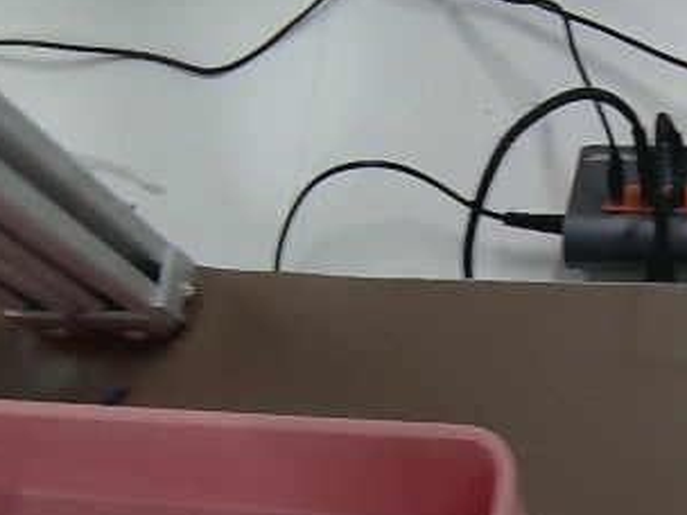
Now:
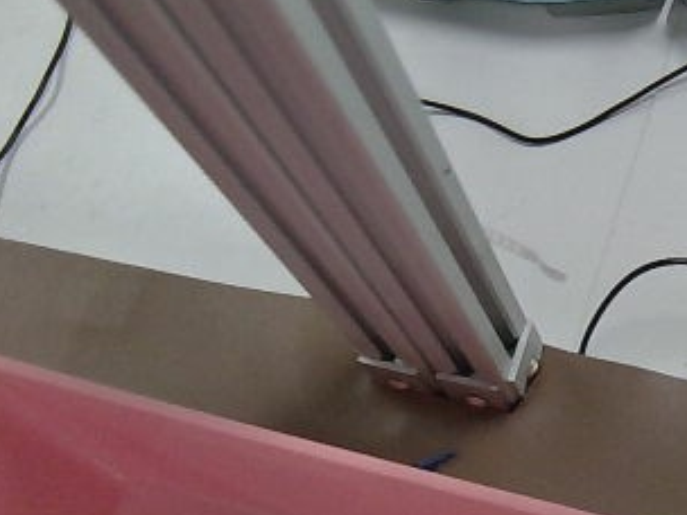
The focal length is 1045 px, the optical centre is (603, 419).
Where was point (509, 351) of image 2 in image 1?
[153, 278]
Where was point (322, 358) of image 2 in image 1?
out of view
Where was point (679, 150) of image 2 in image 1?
[357, 57]
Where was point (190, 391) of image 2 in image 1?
out of view
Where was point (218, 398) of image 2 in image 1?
out of view
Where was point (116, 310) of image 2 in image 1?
out of view
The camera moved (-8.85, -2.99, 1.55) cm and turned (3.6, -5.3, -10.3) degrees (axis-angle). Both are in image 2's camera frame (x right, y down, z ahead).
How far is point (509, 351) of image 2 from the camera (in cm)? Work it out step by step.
In image 1: (153, 278)
Lens distortion: small
With the camera's turn undone = (153, 278) rotated by (-3.6, 5.3, 10.3) degrees = (291, 281)
Disparity in x = 291 - 509 = -218 px
Pixels from centre = 291 - 603 = -312 px
Depth = (focal length · move right - pixels from centre · move ahead) / disparity = (1045 · (-8.85) - (-312) · 1.55) / (-218) = (-9248.25 - (-483.6)) / (-218) = -8764.65 / (-218) = 40.2 cm
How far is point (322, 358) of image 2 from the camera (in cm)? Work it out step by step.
In image 1: out of view, so can't triangulate
Estimated depth ≈ 43.5 cm
